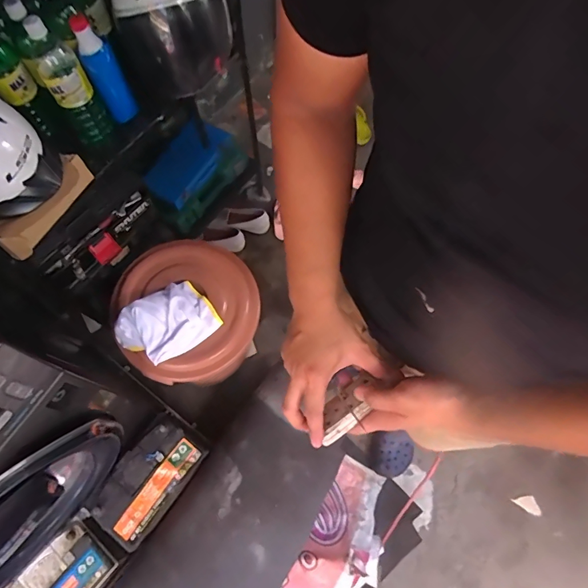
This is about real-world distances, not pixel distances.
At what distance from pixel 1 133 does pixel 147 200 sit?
42.1 cm

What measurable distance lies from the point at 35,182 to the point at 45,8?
0.34 m

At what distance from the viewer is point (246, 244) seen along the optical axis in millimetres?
1507

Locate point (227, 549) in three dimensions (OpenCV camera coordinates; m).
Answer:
(-0.156, 0.596, 0.926)

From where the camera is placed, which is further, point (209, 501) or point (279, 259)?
point (279, 259)

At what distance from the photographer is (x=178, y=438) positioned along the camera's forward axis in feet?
3.46

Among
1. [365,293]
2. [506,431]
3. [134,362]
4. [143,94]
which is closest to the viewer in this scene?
[506,431]

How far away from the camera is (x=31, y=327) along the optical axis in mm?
1270

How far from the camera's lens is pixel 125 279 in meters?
1.04

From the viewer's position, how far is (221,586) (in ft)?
2.93

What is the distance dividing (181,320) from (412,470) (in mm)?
836

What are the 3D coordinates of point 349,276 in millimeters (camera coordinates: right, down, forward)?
(65, -21, 511)

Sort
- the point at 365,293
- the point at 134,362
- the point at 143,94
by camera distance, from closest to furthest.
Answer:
the point at 365,293 → the point at 143,94 → the point at 134,362

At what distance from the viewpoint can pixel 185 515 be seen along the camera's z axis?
3.275 feet

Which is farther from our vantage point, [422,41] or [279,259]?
[279,259]

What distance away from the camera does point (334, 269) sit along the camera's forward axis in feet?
1.56

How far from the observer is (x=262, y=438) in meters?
1.05

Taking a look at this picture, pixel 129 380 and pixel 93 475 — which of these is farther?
pixel 129 380

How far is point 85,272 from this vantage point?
1.04 meters

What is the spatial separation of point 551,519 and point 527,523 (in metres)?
0.07

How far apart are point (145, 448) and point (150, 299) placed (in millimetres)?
399

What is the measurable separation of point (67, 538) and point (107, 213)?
80.6 cm

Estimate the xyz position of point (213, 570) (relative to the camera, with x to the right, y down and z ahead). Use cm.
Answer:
(-18.4, 63.0, 90.2)
